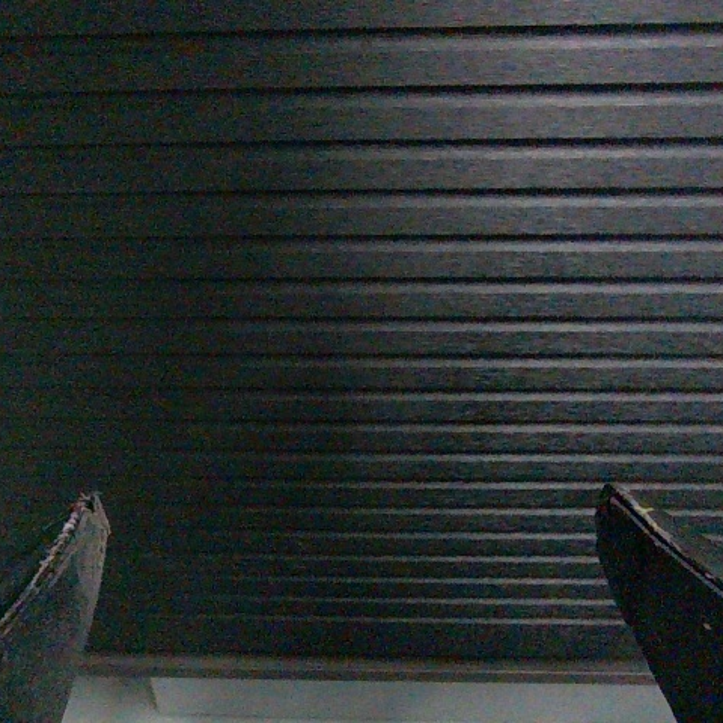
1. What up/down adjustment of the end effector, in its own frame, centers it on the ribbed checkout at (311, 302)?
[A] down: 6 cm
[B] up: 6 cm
[A] down: 6 cm
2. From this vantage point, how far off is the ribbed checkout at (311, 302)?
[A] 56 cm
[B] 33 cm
[B] 33 cm
